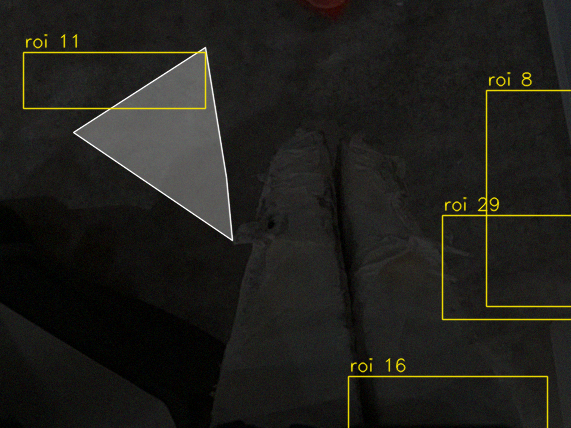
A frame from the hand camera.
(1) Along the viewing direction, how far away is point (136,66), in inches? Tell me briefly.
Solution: Estimated at 22 inches.
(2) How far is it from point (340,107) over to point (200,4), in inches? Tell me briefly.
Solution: My estimate is 7 inches.
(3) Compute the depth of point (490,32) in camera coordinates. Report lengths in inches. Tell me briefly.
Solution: Approximately 21 inches.
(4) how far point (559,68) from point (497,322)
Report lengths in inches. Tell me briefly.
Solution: I'd say 10 inches.
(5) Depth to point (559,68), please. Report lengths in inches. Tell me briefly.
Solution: 21 inches from the camera.
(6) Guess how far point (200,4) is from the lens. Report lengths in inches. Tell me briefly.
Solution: 21 inches from the camera.
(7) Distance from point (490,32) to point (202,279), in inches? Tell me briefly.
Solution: Roughly 15 inches in a straight line.
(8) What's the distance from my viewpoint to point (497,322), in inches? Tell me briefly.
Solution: Looks like 23 inches.
